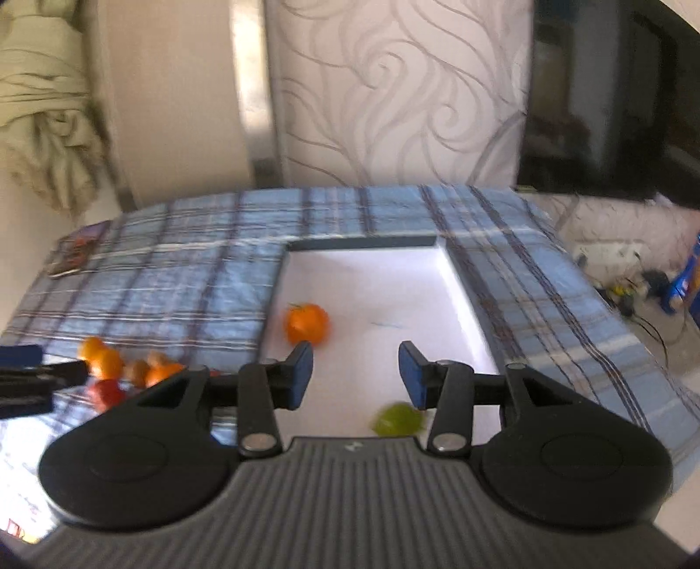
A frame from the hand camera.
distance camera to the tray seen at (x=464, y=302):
27.4 cm
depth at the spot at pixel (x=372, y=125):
57.1 cm
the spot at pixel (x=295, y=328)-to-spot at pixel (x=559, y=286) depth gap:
7.1 cm
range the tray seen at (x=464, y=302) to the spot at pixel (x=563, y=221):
62.0 cm
